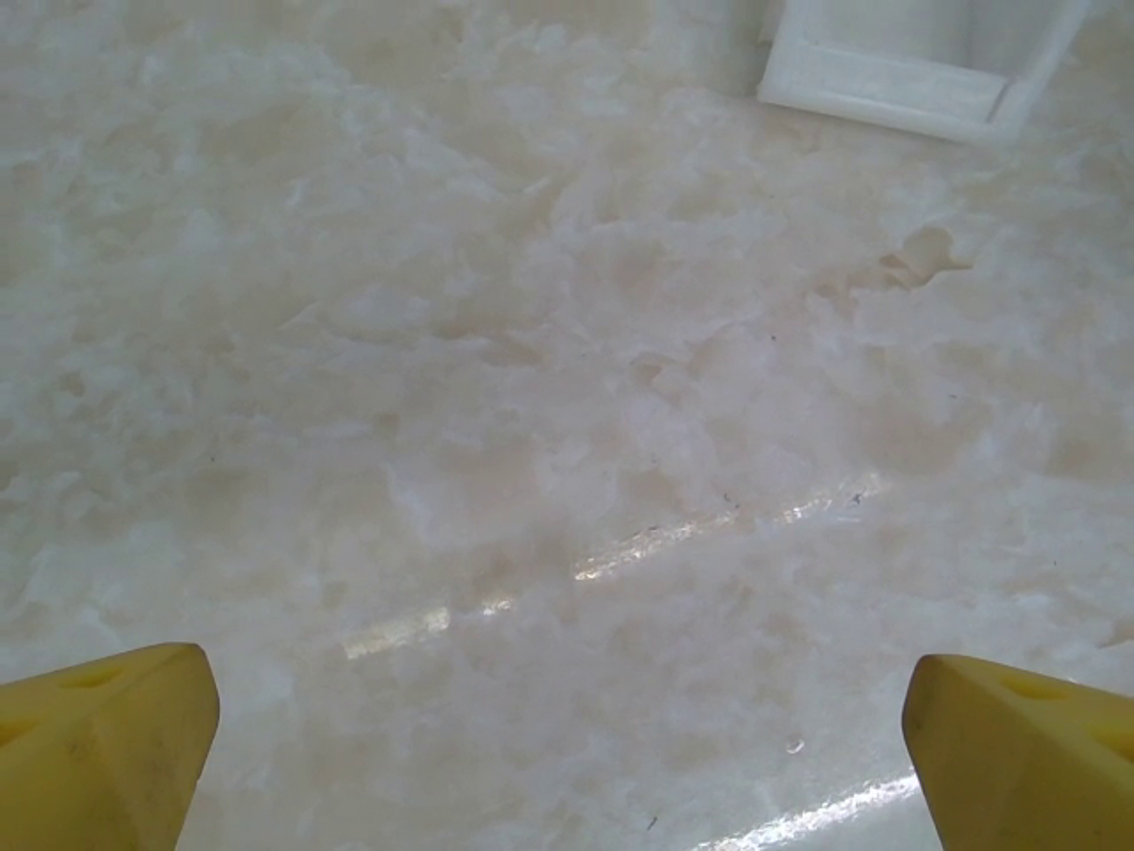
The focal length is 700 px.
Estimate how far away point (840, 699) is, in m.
0.297
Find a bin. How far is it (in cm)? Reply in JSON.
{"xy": [922, 73], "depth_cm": 30.8}
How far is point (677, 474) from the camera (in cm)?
31.6
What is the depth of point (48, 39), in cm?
35.6
